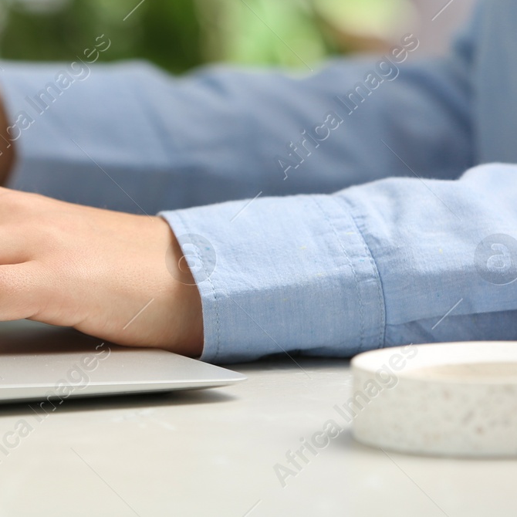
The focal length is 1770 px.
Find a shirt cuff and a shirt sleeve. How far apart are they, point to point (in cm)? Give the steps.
Shirt cuff: pixel (282, 276), depth ≈ 59.6 cm
Shirt sleeve: pixel (230, 127), depth ≈ 93.3 cm
Gap across the image ≈ 5.0 cm
Depth gap = 93.3 - 59.6 = 33.7 cm
Distance = sqrt(gap across the image^2 + depth gap^2) = sqrt(5.0^2 + 33.7^2) = 34.1 cm
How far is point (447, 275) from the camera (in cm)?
59.4
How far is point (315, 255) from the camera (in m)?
0.60
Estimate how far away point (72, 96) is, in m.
0.93
